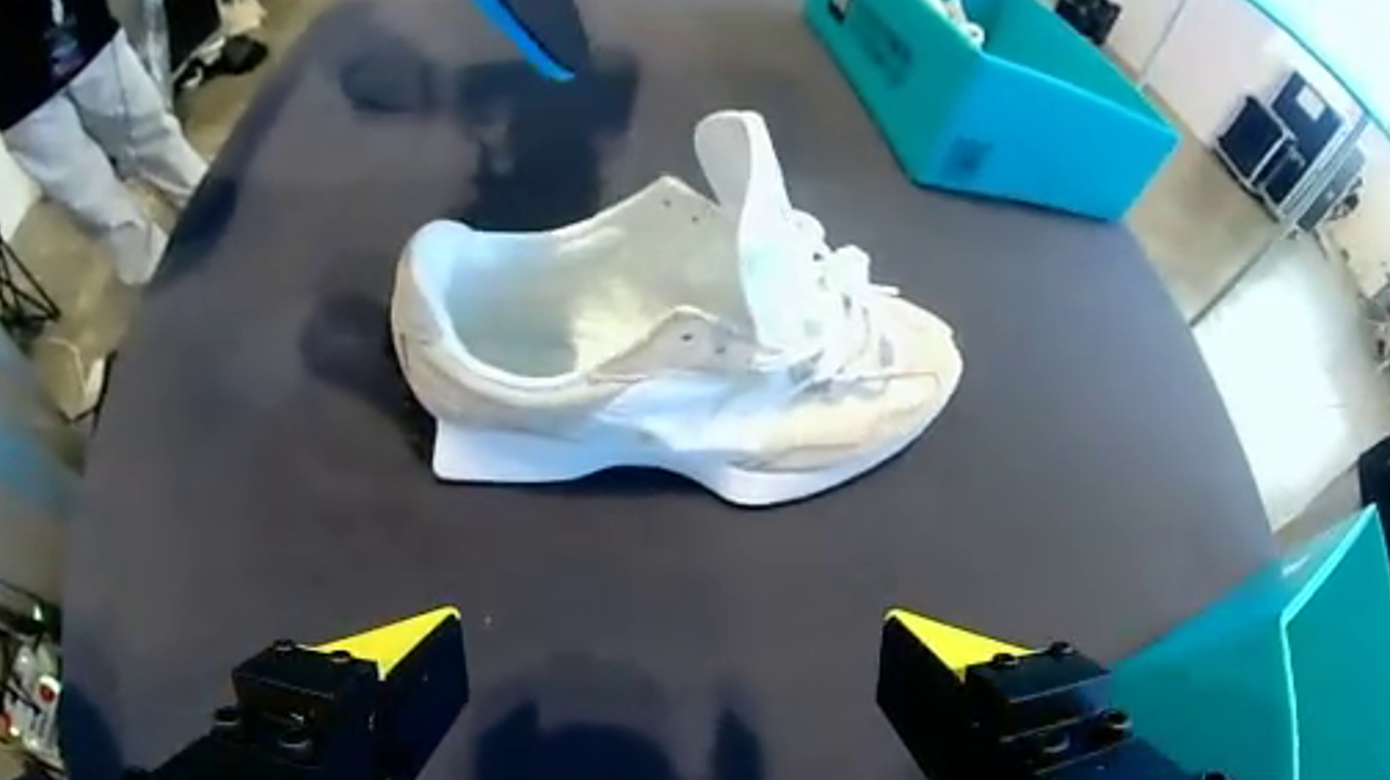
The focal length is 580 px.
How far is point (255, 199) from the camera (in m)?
0.360
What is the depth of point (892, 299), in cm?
28.7
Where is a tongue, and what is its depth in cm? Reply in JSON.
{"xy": [732, 144], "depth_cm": 19.0}
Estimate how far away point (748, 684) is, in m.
0.249
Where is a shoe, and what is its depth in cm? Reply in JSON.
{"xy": [682, 332], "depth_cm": 20.6}
